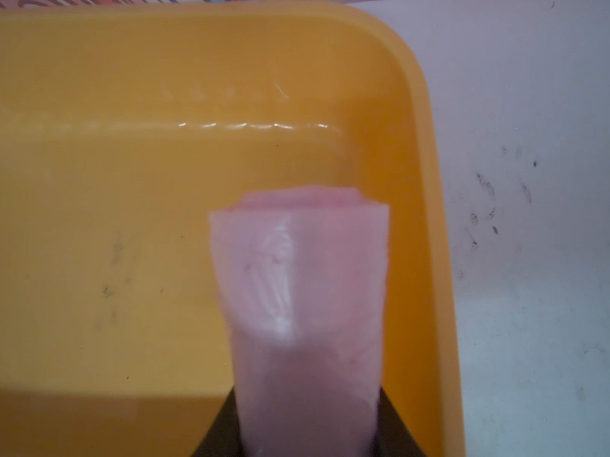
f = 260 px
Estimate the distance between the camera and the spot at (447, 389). 9.3 cm
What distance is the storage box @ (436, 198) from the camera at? 10.7 cm
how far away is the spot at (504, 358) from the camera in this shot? 15.8 cm
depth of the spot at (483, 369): 15.7 cm
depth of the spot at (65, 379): 16.1 cm
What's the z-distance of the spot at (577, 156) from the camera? 18.2 cm
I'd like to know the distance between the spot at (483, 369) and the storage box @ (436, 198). 11.7 cm
